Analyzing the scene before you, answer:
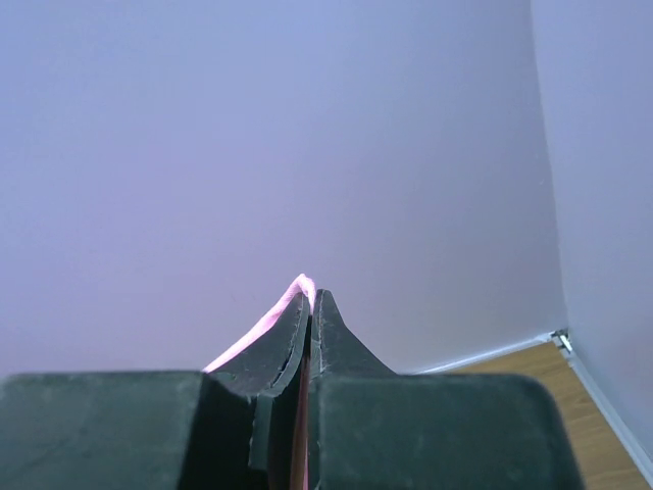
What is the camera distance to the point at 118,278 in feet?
2.163

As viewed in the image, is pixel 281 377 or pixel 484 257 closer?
pixel 281 377

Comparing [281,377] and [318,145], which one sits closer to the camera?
[281,377]

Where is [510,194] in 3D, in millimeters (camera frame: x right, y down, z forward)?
(284, -83, 626)

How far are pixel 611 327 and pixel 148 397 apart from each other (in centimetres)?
71.8

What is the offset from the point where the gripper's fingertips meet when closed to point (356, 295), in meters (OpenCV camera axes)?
(0.055, 0.065, 0.563)

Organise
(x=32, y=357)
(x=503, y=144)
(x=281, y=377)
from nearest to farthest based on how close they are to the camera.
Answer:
(x=281, y=377) < (x=503, y=144) < (x=32, y=357)

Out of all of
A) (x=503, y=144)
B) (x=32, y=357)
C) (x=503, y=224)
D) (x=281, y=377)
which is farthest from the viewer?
(x=32, y=357)

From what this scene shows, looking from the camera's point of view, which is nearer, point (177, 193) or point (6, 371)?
point (177, 193)

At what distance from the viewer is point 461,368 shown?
80.3 cm

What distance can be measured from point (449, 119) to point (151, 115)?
406 mm

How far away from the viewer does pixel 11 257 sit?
0.630 m

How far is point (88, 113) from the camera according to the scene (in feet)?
1.728

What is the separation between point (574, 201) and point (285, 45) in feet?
1.480

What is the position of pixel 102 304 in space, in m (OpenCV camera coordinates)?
(-0.387, 0.097, 0.685)

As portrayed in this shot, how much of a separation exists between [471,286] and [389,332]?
0.571 feet

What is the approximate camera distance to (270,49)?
1.652 ft

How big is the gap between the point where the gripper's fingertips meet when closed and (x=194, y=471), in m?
0.117

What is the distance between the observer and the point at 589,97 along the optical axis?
45.4 centimetres

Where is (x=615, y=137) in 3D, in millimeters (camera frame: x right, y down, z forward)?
(312, -120, 432)

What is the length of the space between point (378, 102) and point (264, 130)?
0.159 metres

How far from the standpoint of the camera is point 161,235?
2.046ft

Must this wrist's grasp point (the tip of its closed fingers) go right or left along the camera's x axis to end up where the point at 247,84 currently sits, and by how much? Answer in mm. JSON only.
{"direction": "left", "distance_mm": 100}

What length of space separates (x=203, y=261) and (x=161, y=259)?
66mm

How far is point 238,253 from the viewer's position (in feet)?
2.130

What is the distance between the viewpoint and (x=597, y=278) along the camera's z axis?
1.906ft

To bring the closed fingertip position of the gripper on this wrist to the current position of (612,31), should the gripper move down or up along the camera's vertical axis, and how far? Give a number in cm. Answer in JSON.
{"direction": "up", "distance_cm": 23.2}
